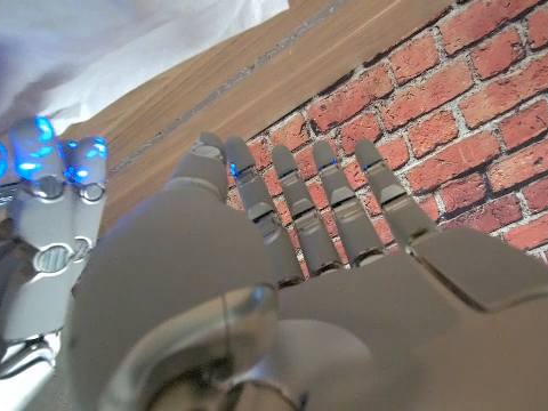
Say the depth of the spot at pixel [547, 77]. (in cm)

44.4

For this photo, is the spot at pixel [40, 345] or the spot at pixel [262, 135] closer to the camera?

spot at pixel [40, 345]

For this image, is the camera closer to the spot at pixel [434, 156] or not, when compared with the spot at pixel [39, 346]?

No.

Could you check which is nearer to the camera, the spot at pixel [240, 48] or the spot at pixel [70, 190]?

spot at pixel [70, 190]

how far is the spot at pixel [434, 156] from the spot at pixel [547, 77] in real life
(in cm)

23.1

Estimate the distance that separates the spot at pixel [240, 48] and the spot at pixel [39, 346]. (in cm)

25.1

